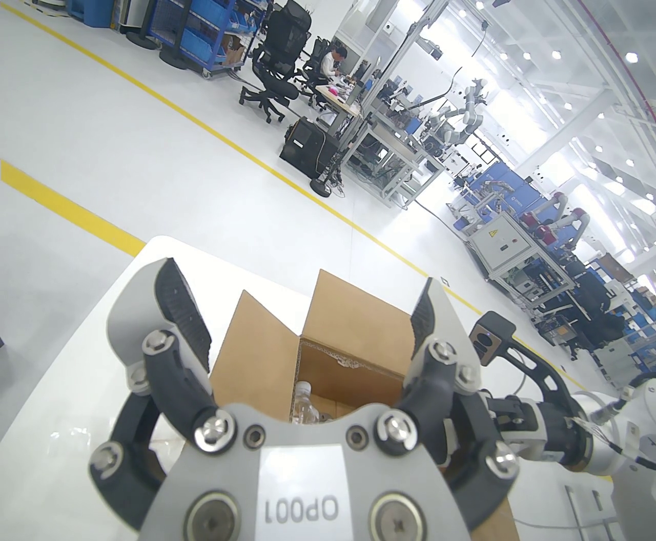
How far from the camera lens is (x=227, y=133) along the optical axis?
226.0 cm

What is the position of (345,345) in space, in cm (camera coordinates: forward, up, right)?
(39.2, -12.6, 5.4)

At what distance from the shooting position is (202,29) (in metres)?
2.514

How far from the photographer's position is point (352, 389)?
1.532 feet

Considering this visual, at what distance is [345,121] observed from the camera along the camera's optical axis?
283.7cm

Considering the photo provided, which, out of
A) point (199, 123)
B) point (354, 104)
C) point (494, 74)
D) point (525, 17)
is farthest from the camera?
point (494, 74)

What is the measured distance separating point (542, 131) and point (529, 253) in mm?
4267

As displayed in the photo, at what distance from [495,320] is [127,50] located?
139.30 inches

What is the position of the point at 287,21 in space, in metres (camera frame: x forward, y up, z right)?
(2.453, 2.603, -0.255)

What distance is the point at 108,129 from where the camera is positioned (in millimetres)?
1457

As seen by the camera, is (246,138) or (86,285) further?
(246,138)

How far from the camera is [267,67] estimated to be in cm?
278.4

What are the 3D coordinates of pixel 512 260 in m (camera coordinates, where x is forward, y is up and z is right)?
(3.765, 0.092, 3.195)

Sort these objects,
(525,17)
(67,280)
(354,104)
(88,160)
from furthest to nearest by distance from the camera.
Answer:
(525,17)
(354,104)
(88,160)
(67,280)

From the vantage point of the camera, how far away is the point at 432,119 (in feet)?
11.871

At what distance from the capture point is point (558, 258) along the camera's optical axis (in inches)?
150.55

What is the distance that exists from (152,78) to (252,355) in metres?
2.940

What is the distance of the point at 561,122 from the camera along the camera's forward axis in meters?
5.363

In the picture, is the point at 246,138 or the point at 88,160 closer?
the point at 88,160

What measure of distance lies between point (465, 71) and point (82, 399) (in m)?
7.646

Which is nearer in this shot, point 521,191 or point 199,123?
point 199,123

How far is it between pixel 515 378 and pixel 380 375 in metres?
3.163

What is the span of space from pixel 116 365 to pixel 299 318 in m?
0.357
